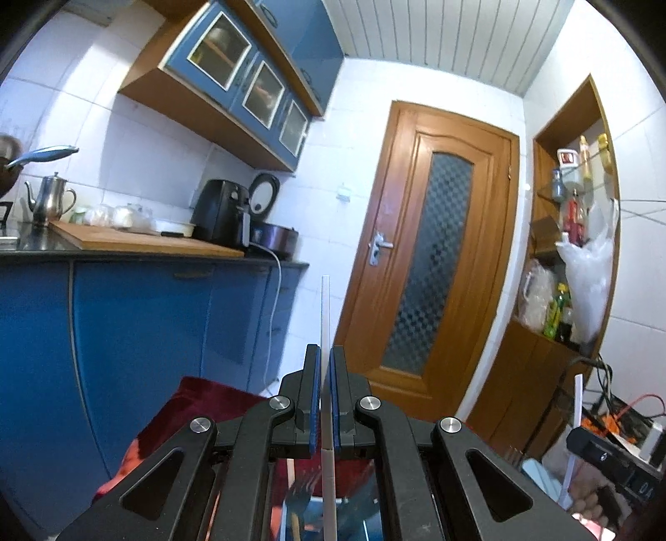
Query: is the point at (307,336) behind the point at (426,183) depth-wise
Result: yes
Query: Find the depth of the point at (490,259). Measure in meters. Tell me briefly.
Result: 1.23 meters, roughly.
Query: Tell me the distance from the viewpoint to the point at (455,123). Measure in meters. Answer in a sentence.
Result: The depth is 1.21 meters.
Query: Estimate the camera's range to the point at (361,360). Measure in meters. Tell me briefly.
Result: Looks like 1.43 meters.
